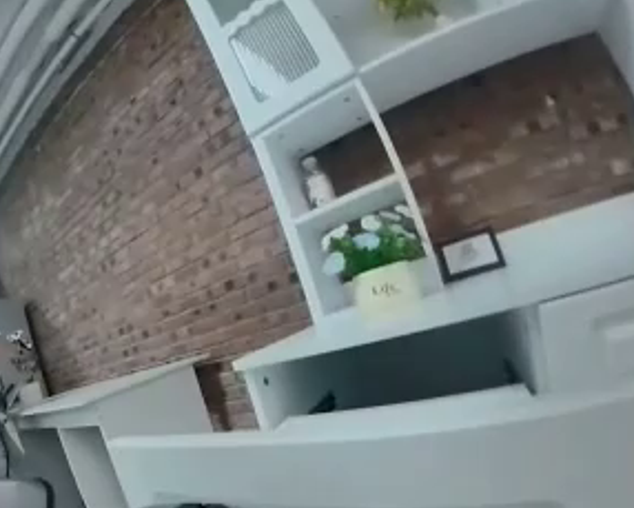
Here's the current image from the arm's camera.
[INFO] the spot at pixel (284,449) z distance from camera: 0.18 m
[INFO] the spot at pixel (236,356) depth (from camera): 1.23 m
[INFO] estimated 3D distance, the spot at pixel (417,327) to the spot at pixel (69,444): 1.16 m
[INFO] farther of the spot at pixel (105,127) and the spot at pixel (9,156): The spot at pixel (9,156)
